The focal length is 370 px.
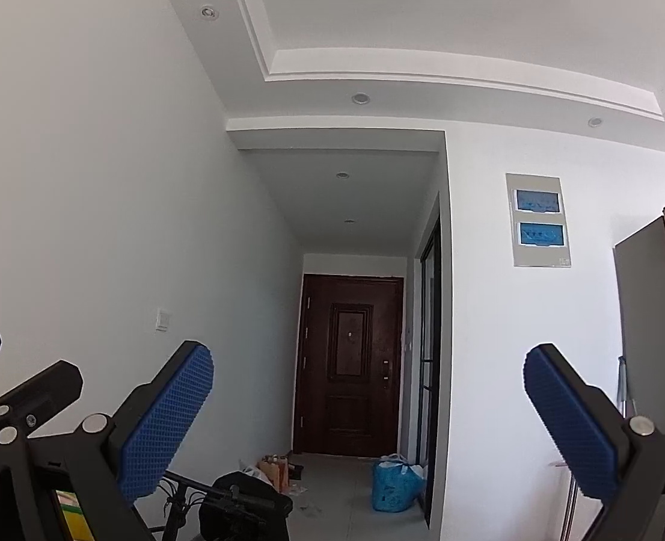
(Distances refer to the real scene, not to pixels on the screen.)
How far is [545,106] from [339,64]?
1132mm

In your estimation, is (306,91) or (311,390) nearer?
(306,91)

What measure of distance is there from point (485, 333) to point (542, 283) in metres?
0.375

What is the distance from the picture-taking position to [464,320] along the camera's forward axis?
1.543 metres

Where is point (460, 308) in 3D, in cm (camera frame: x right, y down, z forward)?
(56.0, 17.4, 156.3)

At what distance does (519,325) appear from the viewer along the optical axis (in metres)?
1.491

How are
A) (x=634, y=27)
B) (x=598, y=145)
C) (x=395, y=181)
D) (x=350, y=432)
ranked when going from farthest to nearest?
1. (x=350, y=432)
2. (x=395, y=181)
3. (x=598, y=145)
4. (x=634, y=27)

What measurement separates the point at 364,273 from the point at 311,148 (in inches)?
97.76

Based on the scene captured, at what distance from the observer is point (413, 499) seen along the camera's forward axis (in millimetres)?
2362

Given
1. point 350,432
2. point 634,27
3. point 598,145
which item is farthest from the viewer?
point 350,432

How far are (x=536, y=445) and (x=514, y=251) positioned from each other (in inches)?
36.00

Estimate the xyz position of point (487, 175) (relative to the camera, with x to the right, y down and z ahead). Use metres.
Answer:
(0.790, -0.480, 1.731)

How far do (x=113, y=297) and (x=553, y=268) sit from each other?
6.420 ft

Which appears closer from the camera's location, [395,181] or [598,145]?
[598,145]

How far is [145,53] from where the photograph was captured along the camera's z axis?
131.0 cm

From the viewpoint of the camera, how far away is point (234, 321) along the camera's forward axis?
2.510 metres

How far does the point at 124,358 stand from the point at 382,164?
189.8 cm

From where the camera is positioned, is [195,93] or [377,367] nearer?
[195,93]

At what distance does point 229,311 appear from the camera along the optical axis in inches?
95.22

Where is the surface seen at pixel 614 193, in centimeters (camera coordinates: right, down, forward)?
(154.4, -39.2, 156.5)

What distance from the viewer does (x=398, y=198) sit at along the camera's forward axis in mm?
2763

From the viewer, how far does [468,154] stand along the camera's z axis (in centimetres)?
178.6

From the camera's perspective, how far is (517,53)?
4.894 ft
